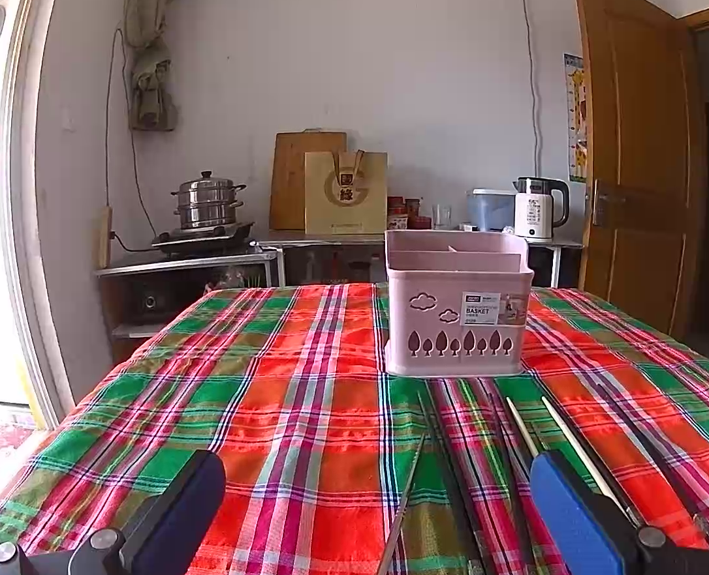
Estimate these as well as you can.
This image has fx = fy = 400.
Input: What's the camera's distance to point <617, 60>, in centimeters? Tell me briefly.
Output: The camera sees point <617, 60> at a depth of 118.9 centimetres.
Input: What's the camera's distance to point <142, 540>, in centimeters? Tell me briefly.
Output: The camera sees point <142, 540> at a depth of 6.0 centimetres.
Input: What's the camera's distance to point <64, 408>, in centimeters? Tell me briefly.
Output: The camera sees point <64, 408> at a depth of 115.6 centimetres.
Input: What's the camera's distance to point <184, 366>, in centimeters? Tell me briefly.
Output: The camera sees point <184, 366> at a depth of 42.5 centimetres.
Input: What's the camera's distance to point <110, 180>, in centimeters? Tell me briefly.
Output: The camera sees point <110, 180> at a depth of 138.0 centimetres.
Input: What's the camera's distance to point <217, 398>, in centimeters? Tell me briefly.
Output: The camera sees point <217, 398> at a depth of 35.8 centimetres.
Input: Camera-to-point <647, 173> range, in centimeters? Tell me briefly.
Output: The distance from the camera to point <647, 173> is 131.6 centimetres.
Input: how far apart point <64, 408> and point <647, 173>
Measure in centimeters. Tell me briefly.
Output: Between point <64, 408> and point <647, 173>, the distance is 249.2 centimetres.
